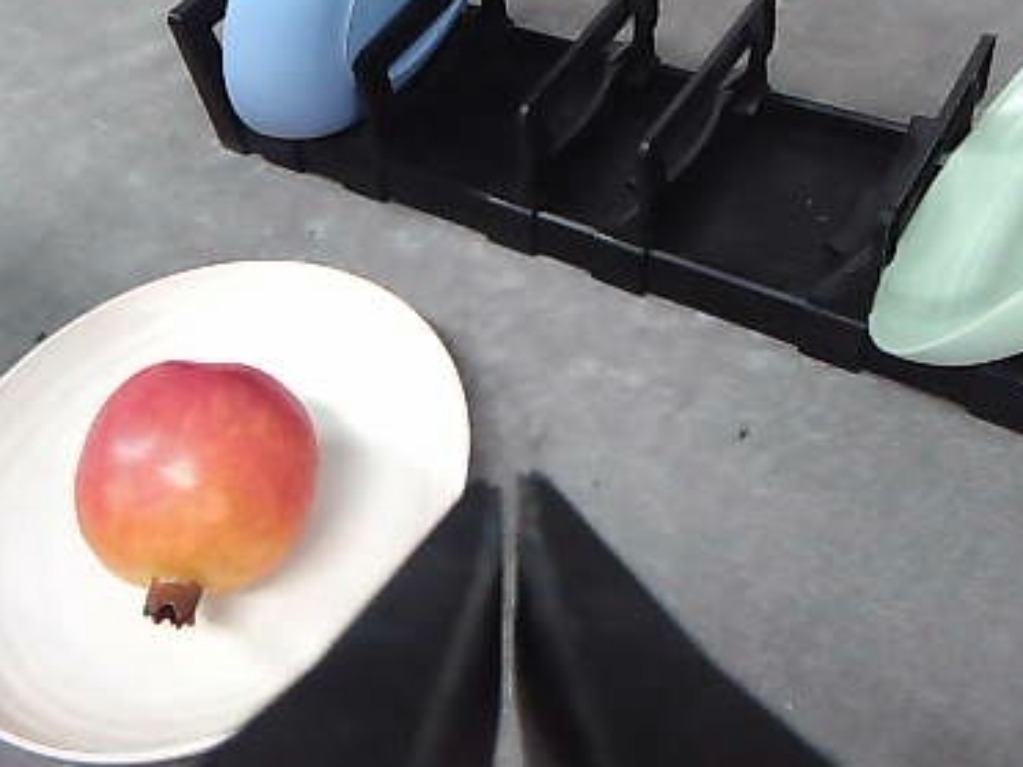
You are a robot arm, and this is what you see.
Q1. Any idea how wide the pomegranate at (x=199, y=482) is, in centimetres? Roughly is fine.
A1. Roughly 8 cm

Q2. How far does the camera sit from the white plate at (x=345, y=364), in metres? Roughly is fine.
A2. Roughly 0.49 m

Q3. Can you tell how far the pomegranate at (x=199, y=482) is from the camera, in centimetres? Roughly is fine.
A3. Roughly 39 cm

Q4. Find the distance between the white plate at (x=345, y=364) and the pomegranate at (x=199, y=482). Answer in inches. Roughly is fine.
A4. Roughly 4 in

